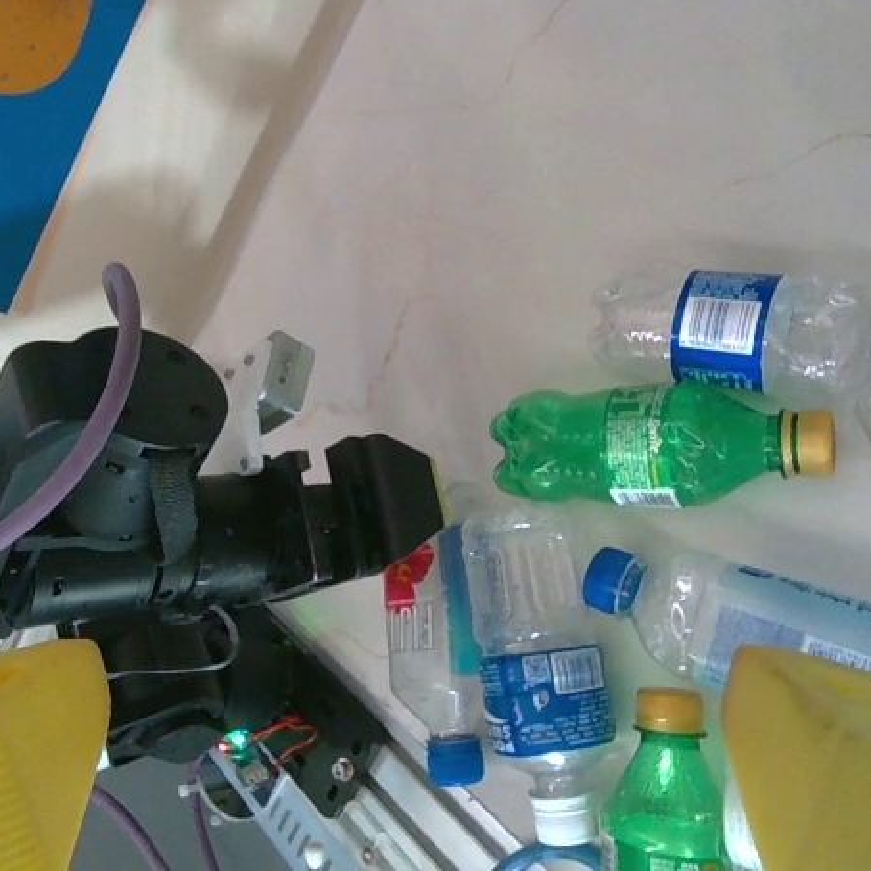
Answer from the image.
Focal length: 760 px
Moving the green bottle at pixel <680, 444> over to the blue label at pixel <547, 699> requires a horizontal shift in the frame to the left.
The vertical direction in the picture that takes the blue label at pixel <547, 699> to the green bottle at pixel <680, 444> is up.
